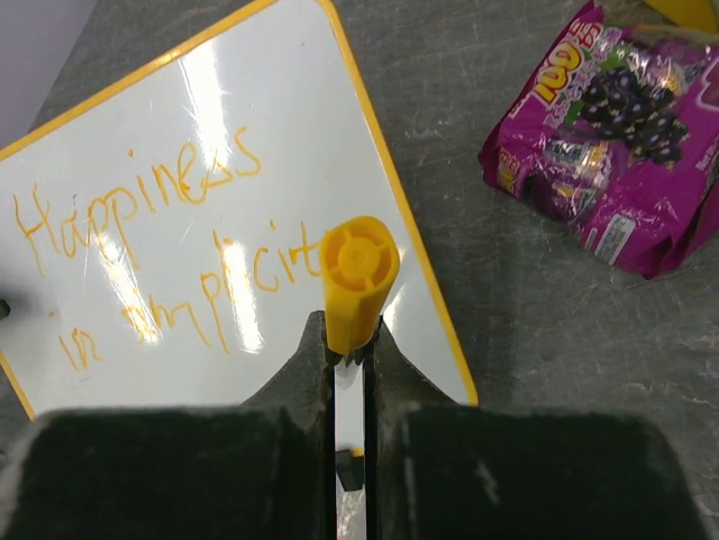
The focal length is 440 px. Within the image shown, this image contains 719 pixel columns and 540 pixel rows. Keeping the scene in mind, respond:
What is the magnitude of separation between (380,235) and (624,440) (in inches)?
1.65

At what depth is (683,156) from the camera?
240 millimetres

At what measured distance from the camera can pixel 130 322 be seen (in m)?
0.311

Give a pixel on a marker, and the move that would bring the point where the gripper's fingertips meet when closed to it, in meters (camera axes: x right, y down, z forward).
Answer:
[357,271], offset (0.002, -0.018, -0.082)

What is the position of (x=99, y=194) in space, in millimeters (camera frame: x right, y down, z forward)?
(-173, -51, 291)

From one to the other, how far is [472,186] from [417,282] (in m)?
0.139

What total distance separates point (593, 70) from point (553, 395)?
0.210 meters

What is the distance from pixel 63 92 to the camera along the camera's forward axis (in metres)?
0.658

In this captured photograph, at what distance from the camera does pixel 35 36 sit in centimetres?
70.5

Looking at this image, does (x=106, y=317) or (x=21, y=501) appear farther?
(x=106, y=317)

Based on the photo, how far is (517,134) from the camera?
0.281 m

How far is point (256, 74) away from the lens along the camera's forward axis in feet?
0.807

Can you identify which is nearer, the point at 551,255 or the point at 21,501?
the point at 21,501

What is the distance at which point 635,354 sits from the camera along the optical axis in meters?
0.277

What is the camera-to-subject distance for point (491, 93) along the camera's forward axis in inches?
14.95

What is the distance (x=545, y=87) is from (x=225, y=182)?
0.212 meters

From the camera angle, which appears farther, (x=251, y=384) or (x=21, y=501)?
(x=251, y=384)

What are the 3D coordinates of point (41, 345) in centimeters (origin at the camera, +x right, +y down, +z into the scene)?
(-24.6, 5.8, 33.7)
